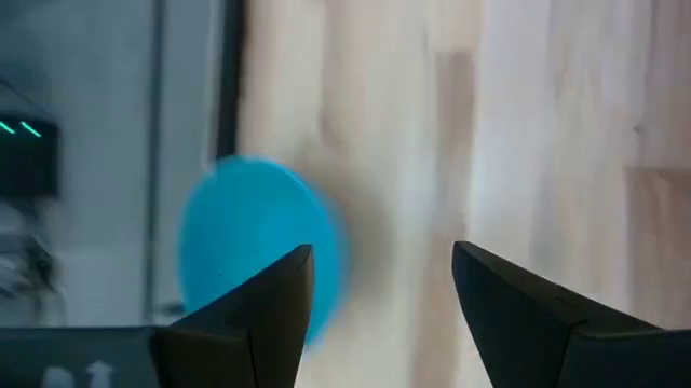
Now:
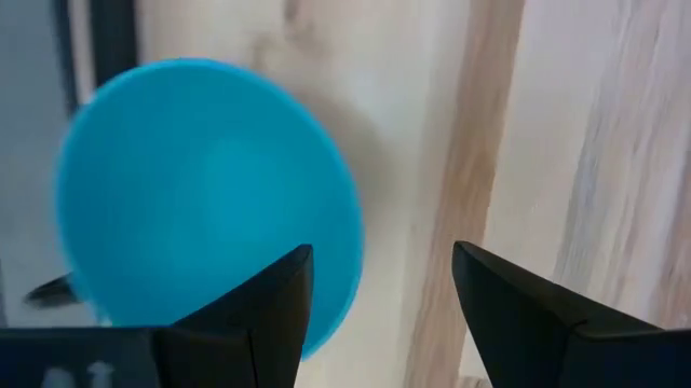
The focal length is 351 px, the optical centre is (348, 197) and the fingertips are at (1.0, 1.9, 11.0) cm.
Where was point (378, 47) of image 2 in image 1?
[378, 144]
